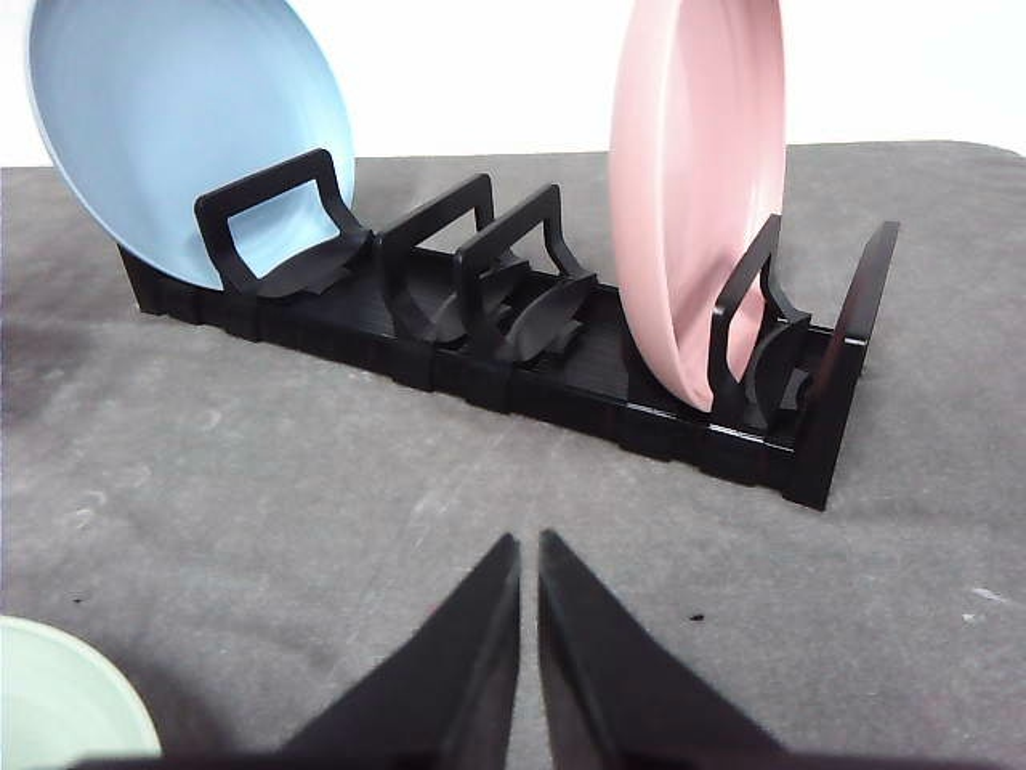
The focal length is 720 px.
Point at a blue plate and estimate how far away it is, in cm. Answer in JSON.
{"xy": [165, 100], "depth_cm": 41.3}
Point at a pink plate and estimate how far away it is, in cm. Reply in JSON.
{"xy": [696, 159], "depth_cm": 33.9}
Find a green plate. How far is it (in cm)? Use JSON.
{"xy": [69, 706], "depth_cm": 21.3}
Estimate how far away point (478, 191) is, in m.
0.409
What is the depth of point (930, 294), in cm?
43.8
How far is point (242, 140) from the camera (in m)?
0.450
